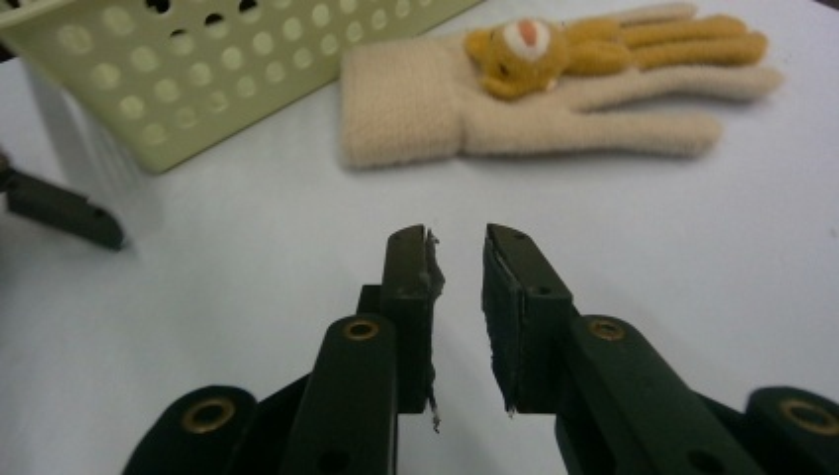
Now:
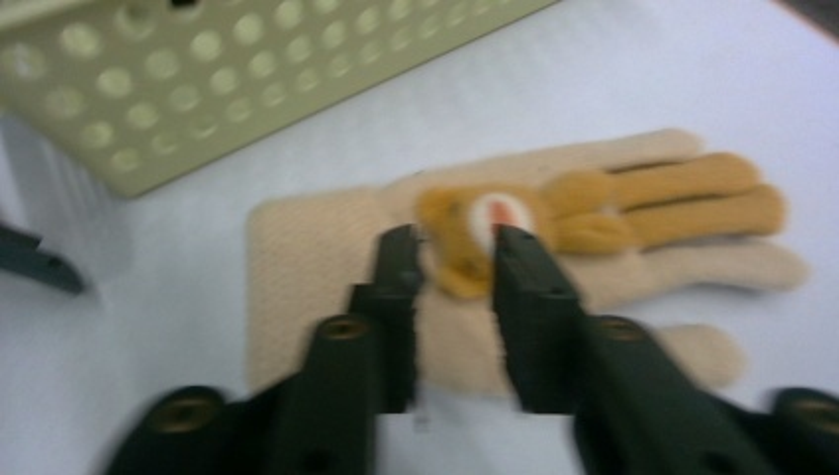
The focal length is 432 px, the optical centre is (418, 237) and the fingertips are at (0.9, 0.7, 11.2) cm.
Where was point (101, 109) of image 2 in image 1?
[133, 85]
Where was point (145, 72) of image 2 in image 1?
[167, 49]
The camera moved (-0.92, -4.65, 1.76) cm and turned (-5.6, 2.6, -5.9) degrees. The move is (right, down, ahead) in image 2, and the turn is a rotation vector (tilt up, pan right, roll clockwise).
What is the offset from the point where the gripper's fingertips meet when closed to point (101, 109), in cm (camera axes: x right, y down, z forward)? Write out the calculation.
In image 1: (133, 85)
Lens distortion: small
Corrected for the turn = (133, 85) rotated by (5.6, -2.6, 5.9) degrees = (111, -2)
Shift in y = -2 - 109 = -111 px
Pixels from centre = -2 - 237 = -239 px
Depth = (focal length · move down - pixels from centre · move ahead) / shift = (432 · (-4.65) - (-239) · 1.76) / (-111) = (-2008.8 - (-420.64)) / (-111) = -1588.16 / (-111) = 14.3 cm
Right of the camera = (x - centre x) · depth / focal length = (101 - 418) · 14.3 / 432 = -10.5 cm
Down from the camera = (y - centre y) · depth / focal length = (109 - 237) · 14.3 / 432 = -4.2 cm
From the fingertips = (right, down, depth) - fingertips = (-10.5, -4.2, 14.3) - (0.9, 0.7, 11.2) = (-11.4, -4.9, 3.1) cm
Is that point where the fingertips would close? no
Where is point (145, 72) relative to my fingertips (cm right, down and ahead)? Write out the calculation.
In image 1: (167, 49)
Lens distortion: small
Corrected for the turn = (167, 49) rotated by (5.6, -2.6, 5.9) degrees = (151, -38)
Shift in y = -38 - 72 = -110 px
Pixels from centre = -38 - 237 = -275 px
Depth = (focal length · move down - pixels from centre · move ahead) / shift = (432 · (-4.65) - (-275) · 1.76) / (-110) = (-2008.8 - (-484)) / (-110) = -1524.8 / (-110) = 13.9 cm
Right of the camera = (x - centre x) · depth / focal length = (145 - 418) · 13.9 / 432 = -8.8 cm
Down from the camera = (y - centre y) · depth / focal length = (72 - 237) · 13.9 / 432 = -5.3 cm
From the fingertips = (right, down, depth) - fingertips = (-8.8, -5.3, 13.9) - (0.9, 0.7, 11.2) = (-9.7, -6.0, 2.7) cm
Is that point where the fingertips would close? no
